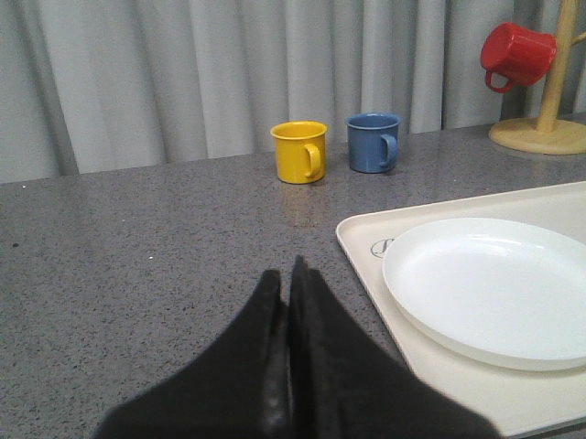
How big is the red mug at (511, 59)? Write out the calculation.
Physical size: about 9.3 cm
Opposite edges: (481, 50), (547, 70)
Size in the image = sqrt((547 - 481)^2 + (70 - 50)^2) = 69 px
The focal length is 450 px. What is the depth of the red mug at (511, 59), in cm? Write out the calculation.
Distance = focal length * physical size / size in the image = 450 * 9.3 / 69 = 60.7 cm
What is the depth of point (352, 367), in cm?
7.3
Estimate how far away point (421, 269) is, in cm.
41.0
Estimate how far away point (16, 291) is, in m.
0.43
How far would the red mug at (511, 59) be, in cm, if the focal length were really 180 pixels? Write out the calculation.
Distance = focal length * physical size / size in the image = 180 * 9.3 / 69 = 24.3 cm
